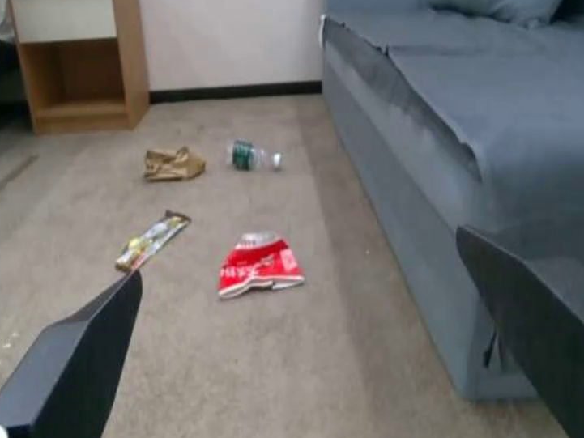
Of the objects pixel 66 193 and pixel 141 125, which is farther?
pixel 141 125

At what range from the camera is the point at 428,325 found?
25.98 inches

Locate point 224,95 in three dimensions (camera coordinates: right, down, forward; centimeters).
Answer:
(-31.5, -43.3, 182.0)

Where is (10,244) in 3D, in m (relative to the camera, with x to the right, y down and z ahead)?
(-0.664, 0.044, 0.899)

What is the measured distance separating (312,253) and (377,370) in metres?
0.282

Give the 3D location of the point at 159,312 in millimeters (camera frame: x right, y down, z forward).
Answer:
(-241, 125, 715)

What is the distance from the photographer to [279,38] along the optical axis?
176.2 centimetres

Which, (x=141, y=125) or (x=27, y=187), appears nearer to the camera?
(x=27, y=187)

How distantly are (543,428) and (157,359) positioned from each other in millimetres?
548

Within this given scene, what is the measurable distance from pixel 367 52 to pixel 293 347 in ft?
1.656

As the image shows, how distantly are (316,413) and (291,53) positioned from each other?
145.1cm

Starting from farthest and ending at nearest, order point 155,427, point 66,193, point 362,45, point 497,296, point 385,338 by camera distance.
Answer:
point 66,193 > point 362,45 > point 385,338 > point 155,427 > point 497,296

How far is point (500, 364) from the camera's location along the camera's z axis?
1.505 ft

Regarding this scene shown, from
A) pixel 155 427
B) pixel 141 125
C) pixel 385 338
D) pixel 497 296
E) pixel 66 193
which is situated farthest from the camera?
pixel 141 125

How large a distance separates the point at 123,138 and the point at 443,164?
4.112 feet

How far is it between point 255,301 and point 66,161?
92.1cm

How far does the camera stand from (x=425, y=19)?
1127 mm

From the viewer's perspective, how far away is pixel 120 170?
47.95 inches

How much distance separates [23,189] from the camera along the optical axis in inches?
44.39

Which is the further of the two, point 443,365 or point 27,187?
point 27,187

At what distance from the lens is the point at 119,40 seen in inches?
55.66

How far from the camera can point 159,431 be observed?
0.535 metres

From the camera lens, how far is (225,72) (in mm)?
1789
